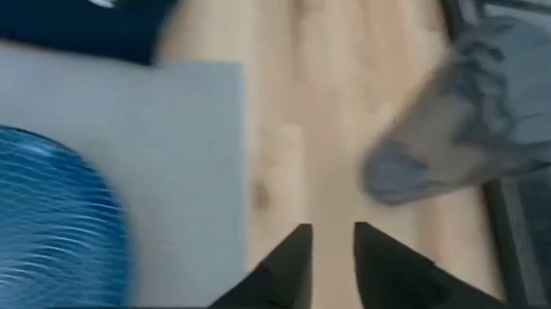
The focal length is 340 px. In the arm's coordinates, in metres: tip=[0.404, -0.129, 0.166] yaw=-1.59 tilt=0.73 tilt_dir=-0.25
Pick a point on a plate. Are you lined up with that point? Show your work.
Plate: pixel (47, 232)
Where the gripper would land if lowered straight down: (267, 274)
Error right in the picture ≈ -0.158 m
Error up in the picture ≈ 0.024 m
Picture right, in the arm's axes = (cos(yaw), sin(yaw)) = (cos(-1.59), sin(-1.59)) = (-0.019, -1.000)
Picture up, in the arm's axes = (-sin(yaw), cos(yaw)) = (1.000, -0.019)
Move = error right * picture right + error up * picture up = -0.158 * (-0.019, -1.000) + 0.024 * (1.000, -0.019) = (0.027, 0.158) m
Target = tip + move = (0.404, -0.129) + (0.027, 0.158) = (0.431, 0.029) m
Distance to move = sqrt(0.027^2 + 0.158^2) = 0.160 m
Lined up (within 0.02 m)? 0.160 >= 0.02, so no
